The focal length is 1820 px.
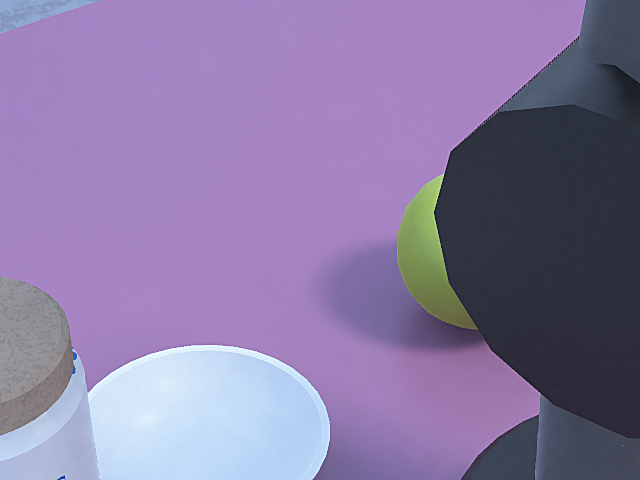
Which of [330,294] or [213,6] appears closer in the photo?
[330,294]

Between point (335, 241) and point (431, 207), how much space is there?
0.081 meters

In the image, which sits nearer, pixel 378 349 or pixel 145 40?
pixel 378 349

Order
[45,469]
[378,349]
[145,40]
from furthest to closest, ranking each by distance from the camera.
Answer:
[145,40] → [378,349] → [45,469]

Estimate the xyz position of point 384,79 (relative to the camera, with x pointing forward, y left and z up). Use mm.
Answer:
(847, -30, 75)

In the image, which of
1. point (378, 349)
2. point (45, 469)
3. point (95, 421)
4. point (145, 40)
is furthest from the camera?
point (145, 40)

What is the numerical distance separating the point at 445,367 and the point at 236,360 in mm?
83

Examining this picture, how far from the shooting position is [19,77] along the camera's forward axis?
857mm

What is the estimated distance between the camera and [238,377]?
2.191 feet

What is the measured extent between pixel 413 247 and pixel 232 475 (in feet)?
0.365

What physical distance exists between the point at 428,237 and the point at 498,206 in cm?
21.3

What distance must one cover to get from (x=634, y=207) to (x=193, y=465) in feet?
0.856

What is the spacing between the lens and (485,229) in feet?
1.549

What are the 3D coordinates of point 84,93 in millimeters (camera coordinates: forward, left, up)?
(845, 110, 68)

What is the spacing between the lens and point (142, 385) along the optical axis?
665 millimetres

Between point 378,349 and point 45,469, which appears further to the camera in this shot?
point 378,349

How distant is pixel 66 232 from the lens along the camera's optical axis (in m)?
0.764

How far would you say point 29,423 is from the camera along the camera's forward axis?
1.623ft

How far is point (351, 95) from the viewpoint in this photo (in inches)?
32.98

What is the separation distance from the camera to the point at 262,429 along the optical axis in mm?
661

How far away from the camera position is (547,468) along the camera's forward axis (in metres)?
0.546

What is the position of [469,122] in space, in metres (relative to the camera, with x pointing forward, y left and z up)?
(0.818, -0.067, 0.053)

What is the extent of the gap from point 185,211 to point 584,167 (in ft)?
1.163
